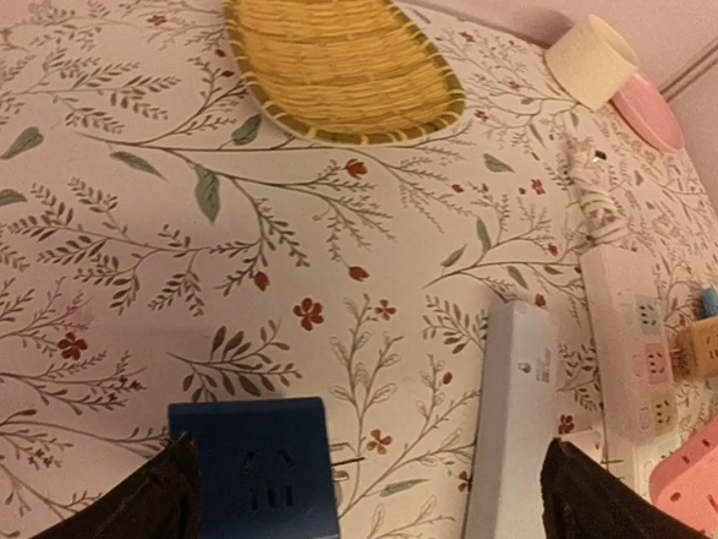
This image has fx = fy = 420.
If the gripper's fingertips are the origin and the axes are the camera's (x right, y down, z forward), what are the slim grey-blue strip's coordinates in centimetres?
=> 8.1, 4.7, 11.6
